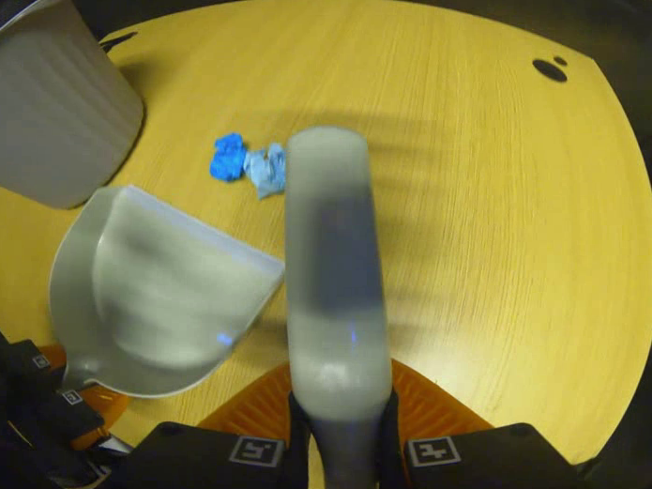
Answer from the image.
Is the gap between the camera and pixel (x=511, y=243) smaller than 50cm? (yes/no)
Yes.
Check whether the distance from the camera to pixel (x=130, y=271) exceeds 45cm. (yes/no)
No.
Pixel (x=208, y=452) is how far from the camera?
6.0cm.
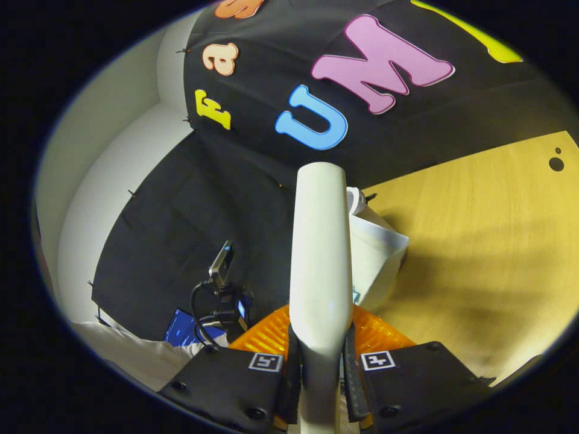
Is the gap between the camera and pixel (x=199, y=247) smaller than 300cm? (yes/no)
Yes.
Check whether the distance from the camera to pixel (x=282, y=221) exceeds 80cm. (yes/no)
Yes.
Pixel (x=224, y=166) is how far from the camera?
191.7cm.
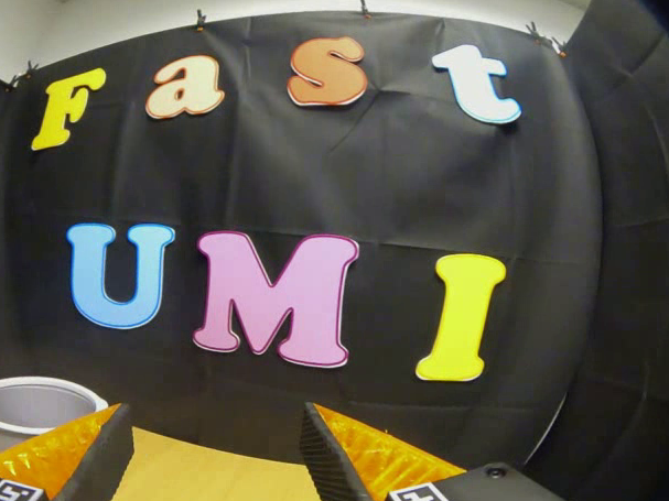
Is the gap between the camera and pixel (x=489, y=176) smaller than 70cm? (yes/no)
No.
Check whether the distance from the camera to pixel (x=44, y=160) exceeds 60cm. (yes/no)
Yes.
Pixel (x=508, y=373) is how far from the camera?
89.1cm.
